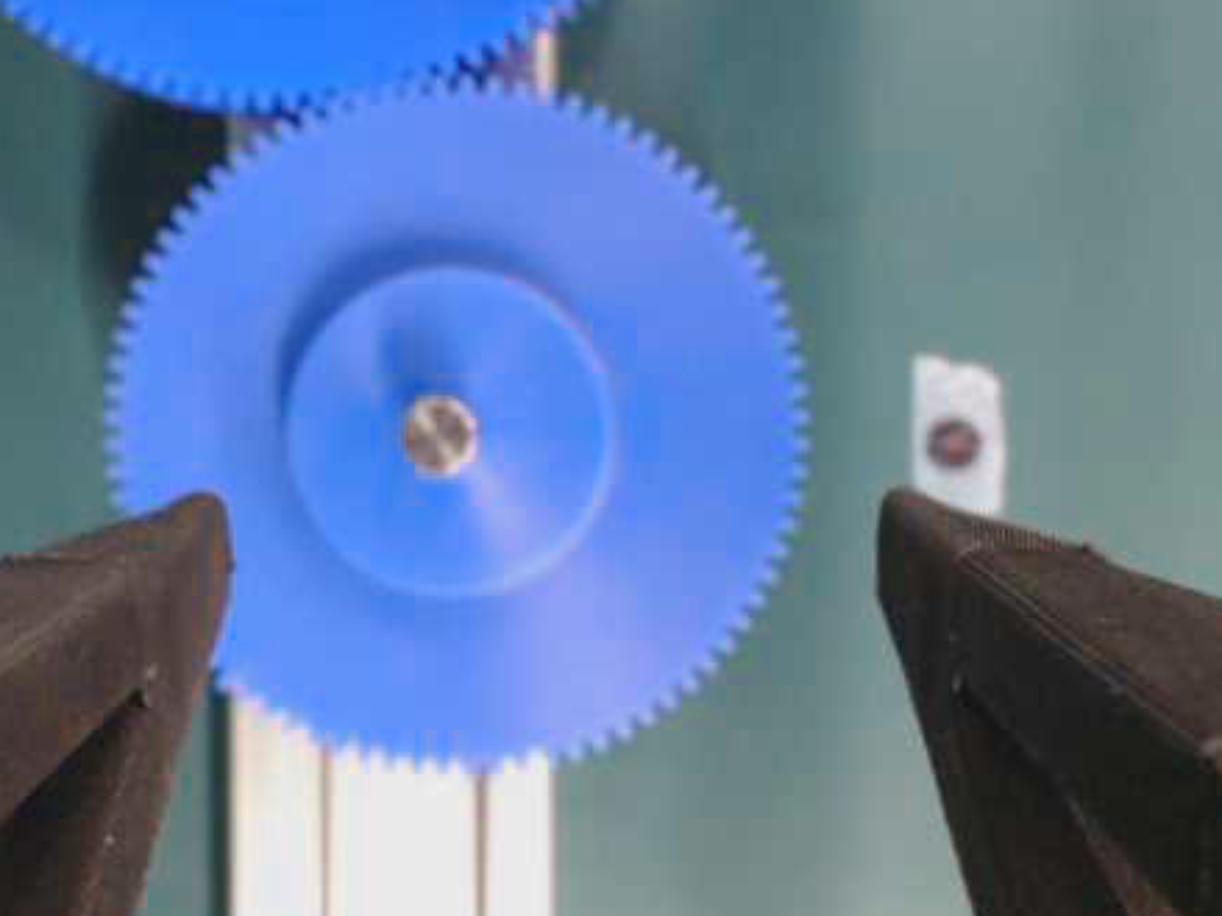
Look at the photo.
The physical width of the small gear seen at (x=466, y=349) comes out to 12.4 centimetres.
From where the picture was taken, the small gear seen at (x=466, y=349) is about 30.5 centimetres away.
